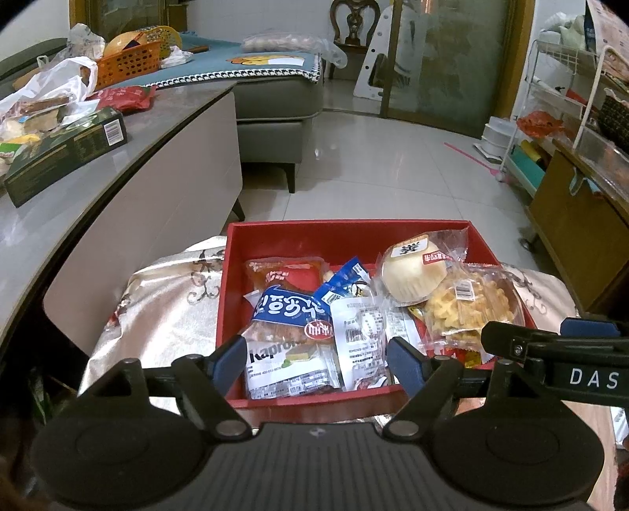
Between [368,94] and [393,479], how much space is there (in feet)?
7.428

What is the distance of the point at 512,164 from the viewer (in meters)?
0.984

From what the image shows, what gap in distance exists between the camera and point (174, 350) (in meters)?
0.256

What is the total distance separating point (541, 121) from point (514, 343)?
3.696 feet

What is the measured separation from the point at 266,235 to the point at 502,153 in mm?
1534

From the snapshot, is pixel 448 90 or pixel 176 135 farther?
pixel 448 90

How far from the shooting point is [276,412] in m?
0.179

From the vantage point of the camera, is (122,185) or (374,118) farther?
(374,118)

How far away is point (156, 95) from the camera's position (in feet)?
1.571

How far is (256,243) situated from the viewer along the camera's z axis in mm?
302

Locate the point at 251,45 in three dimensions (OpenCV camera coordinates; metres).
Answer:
(-0.247, -0.857, 0.838)

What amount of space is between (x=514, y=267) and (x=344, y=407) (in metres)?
0.357

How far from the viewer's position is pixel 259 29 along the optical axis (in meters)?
2.044

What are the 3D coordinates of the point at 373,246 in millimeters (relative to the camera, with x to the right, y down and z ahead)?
(64, -30, 324)

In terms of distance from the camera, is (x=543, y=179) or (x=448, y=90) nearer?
(x=543, y=179)

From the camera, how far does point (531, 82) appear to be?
0.768m

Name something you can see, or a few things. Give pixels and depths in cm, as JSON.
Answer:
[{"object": "cloth-covered stool", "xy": [165, 314], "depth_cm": 27.7}, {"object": "red box", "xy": [346, 235], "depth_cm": 30.9}, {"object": "Kapron packet", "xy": [286, 365], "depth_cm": 22.3}]

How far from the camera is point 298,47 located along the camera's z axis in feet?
2.672
